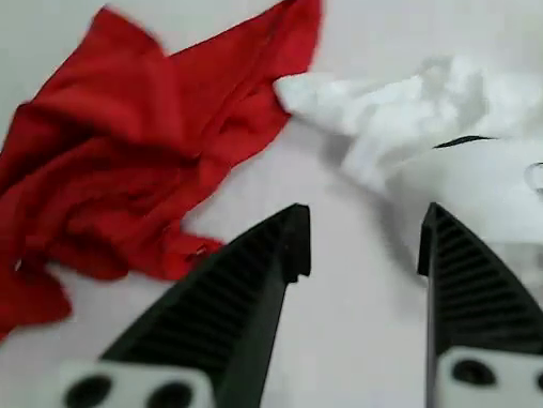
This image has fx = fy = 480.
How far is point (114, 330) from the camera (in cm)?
33.4
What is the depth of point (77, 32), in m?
0.37
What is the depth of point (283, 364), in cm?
31.0
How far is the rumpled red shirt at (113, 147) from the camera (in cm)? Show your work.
True size ≈ 12.6 cm
Edges: (28, 101), (205, 197)
Size in pixels = √((205 - 28)² + (197 - 101)²) = 201 px
Depth = focal length · true size / size in pixels = 480 · 12.6 / 201 = 30.1 cm
